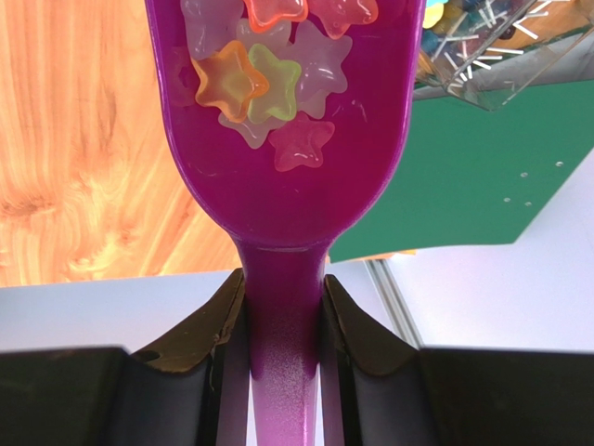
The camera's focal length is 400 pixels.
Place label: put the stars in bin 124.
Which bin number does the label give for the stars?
The label says the stars go in bin 124.
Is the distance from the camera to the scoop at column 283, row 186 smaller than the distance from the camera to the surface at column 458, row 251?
yes
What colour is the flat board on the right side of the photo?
The flat board on the right is green.
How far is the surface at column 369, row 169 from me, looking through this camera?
9.5 cm
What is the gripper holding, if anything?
The gripper is holding the handle of a scoop.
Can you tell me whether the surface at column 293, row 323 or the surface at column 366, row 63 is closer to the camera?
the surface at column 366, row 63
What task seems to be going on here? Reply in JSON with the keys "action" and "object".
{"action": "scooping or carrying", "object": "small star-shaped pieces"}
